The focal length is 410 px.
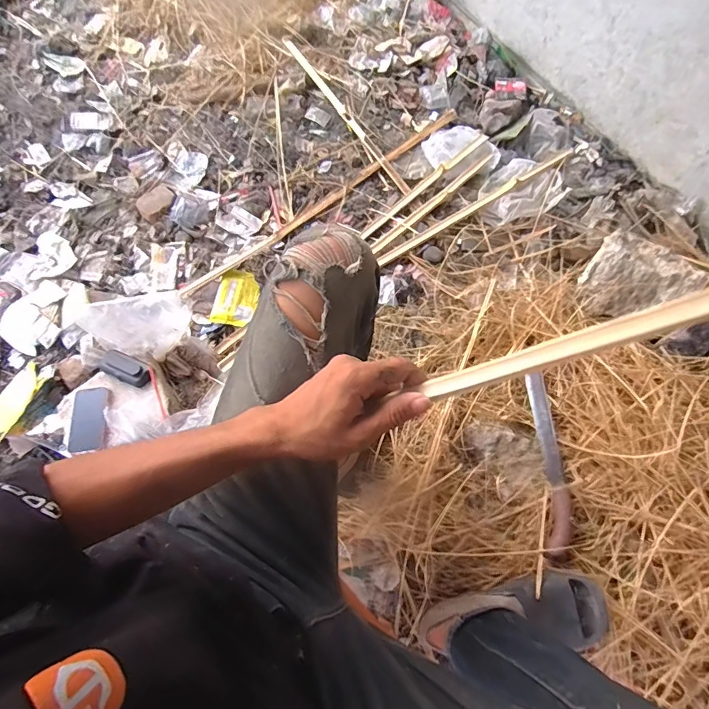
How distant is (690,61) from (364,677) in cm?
122.7

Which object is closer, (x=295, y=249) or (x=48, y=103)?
(x=295, y=249)

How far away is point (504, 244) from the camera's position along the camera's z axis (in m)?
1.02

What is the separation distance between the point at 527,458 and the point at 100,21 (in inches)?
69.70

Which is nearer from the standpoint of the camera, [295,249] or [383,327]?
[295,249]

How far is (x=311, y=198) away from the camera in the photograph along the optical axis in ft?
3.60

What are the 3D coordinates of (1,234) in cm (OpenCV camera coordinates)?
(-89.8, -30.6, 105.3)

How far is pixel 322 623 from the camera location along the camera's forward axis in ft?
1.42

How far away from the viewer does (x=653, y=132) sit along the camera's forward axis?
982 millimetres

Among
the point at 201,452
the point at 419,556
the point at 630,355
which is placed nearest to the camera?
the point at 201,452

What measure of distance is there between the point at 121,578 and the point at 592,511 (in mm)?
785

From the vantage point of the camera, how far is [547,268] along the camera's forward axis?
1.00 meters

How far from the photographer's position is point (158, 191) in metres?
1.10

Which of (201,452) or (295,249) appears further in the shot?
(295,249)

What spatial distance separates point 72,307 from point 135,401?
0.35 metres

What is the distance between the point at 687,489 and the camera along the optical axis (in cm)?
75.1

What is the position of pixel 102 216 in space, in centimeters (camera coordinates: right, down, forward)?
(-65.4, -35.7, 107.4)

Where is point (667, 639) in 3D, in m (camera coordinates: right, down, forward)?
(0.514, 0.468, 0.681)

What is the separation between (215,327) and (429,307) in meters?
0.50

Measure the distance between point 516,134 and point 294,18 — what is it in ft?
2.56

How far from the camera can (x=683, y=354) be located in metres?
0.89

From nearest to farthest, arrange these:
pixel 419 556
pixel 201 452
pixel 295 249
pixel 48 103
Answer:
1. pixel 201 452
2. pixel 295 249
3. pixel 419 556
4. pixel 48 103

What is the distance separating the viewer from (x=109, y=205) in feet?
3.57
